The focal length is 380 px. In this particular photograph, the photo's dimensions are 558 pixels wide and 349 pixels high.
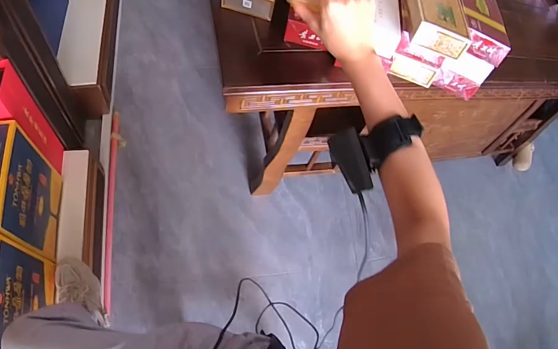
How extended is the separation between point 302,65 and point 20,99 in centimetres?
58.8

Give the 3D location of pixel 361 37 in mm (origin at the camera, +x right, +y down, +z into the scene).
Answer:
(98, -145, 398)

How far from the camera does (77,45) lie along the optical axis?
1075 millimetres

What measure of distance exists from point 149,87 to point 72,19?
0.383 metres

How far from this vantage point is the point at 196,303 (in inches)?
41.52

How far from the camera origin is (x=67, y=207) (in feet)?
2.897

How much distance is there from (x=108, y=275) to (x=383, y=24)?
972 mm

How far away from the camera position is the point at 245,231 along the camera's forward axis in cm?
118.2

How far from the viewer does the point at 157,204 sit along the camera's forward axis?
1146mm

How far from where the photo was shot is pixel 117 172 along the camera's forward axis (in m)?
1.150

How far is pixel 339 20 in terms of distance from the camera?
377 mm

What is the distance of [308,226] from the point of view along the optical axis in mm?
1220

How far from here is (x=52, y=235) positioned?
2.634ft

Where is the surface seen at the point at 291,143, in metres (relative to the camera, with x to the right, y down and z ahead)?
(0.030, -0.072, 0.918)

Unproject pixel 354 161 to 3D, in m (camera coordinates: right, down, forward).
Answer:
(0.081, -0.012, 0.403)
